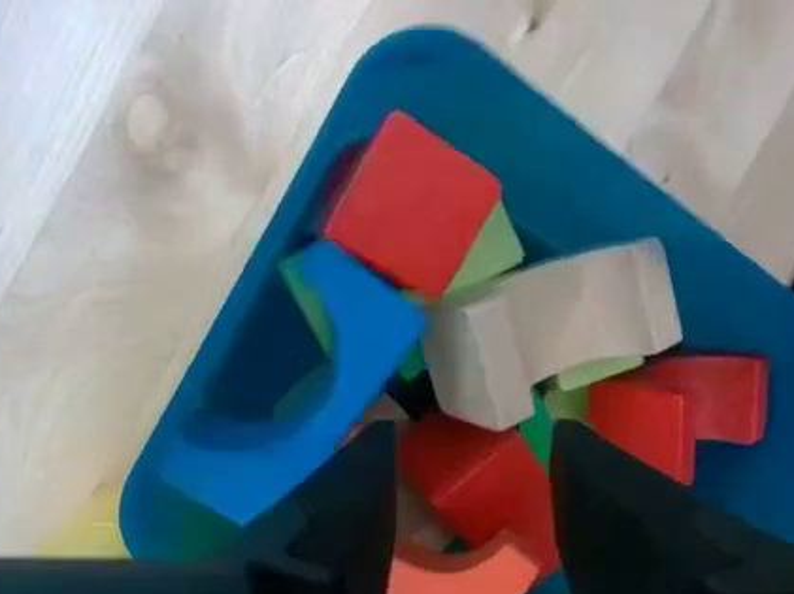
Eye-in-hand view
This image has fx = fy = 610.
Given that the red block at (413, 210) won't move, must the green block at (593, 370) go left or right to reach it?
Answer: left
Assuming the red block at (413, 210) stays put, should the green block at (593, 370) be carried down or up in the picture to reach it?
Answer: up
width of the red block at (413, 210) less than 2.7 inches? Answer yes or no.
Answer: yes
